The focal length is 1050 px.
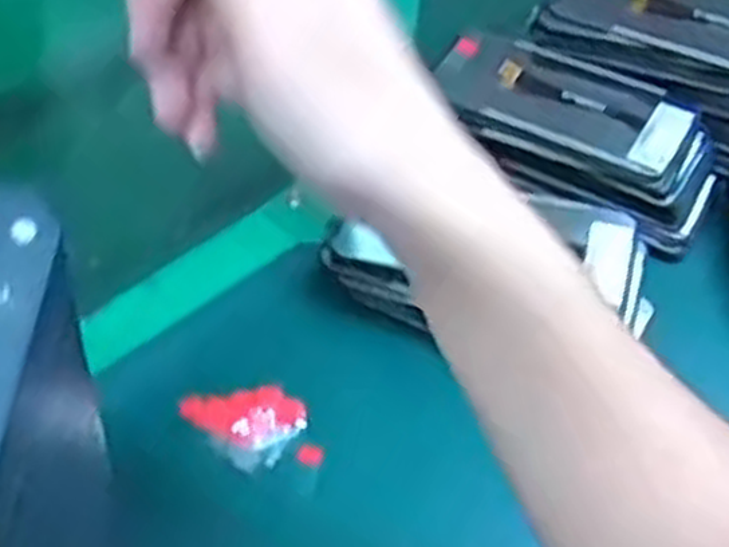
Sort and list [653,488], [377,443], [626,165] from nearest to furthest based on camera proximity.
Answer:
1. [653,488]
2. [377,443]
3. [626,165]

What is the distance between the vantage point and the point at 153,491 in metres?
0.503

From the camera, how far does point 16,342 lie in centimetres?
25.1

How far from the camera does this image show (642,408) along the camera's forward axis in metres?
0.355

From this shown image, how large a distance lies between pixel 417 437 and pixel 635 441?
207 mm

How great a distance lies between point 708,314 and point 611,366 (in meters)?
0.288

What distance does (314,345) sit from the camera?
0.558m

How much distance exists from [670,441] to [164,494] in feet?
0.837

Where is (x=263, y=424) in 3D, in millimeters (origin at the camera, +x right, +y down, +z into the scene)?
(-53, 79, 543)

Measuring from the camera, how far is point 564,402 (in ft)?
1.157

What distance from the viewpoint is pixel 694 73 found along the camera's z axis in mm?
656

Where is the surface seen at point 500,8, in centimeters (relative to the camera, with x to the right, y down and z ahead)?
(13.0, -25.4, 103.3)

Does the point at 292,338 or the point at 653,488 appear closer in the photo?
the point at 653,488

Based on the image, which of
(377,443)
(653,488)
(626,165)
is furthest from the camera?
(626,165)

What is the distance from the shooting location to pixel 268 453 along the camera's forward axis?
533 millimetres

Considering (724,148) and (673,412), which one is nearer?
(673,412)

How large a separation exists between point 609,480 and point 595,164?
1.006 ft

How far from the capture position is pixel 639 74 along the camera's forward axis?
66.7cm

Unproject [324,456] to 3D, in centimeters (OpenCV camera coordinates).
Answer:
(-2.1, 9.5, 53.9)

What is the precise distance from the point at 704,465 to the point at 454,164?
138 mm

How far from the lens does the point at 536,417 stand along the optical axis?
14.13 inches

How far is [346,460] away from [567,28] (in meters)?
0.315

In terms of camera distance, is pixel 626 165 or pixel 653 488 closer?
pixel 653 488
